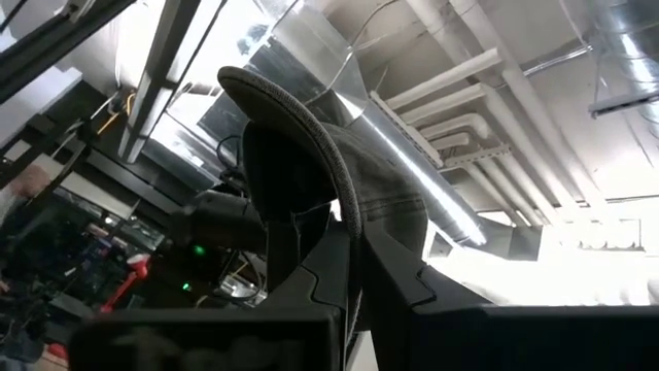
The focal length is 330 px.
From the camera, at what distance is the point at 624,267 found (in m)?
2.52

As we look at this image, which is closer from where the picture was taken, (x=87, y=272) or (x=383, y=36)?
(x=383, y=36)

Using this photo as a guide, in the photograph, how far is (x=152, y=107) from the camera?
7.600 ft

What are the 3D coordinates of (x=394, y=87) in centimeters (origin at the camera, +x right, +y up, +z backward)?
(45.3, 63.7, -223.1)

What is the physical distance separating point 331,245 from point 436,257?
122.40 inches

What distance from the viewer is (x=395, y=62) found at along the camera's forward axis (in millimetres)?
2098

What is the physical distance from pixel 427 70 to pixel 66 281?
3435 mm

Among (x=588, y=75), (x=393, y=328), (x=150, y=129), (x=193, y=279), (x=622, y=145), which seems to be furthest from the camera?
(x=150, y=129)

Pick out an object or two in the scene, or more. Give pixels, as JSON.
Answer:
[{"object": "gray hat", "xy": [308, 176]}]

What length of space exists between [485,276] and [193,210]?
9.632ft

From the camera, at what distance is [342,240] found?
9.0 centimetres

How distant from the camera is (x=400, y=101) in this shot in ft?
6.93

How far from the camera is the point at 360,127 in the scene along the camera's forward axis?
2.01 metres

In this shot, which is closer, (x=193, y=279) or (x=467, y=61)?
(x=193, y=279)

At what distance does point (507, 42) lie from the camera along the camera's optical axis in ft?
5.17

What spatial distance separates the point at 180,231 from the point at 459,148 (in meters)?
2.24

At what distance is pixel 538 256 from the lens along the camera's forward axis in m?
2.32

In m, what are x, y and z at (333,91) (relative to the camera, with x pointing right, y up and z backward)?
(0.033, 0.490, -1.794)
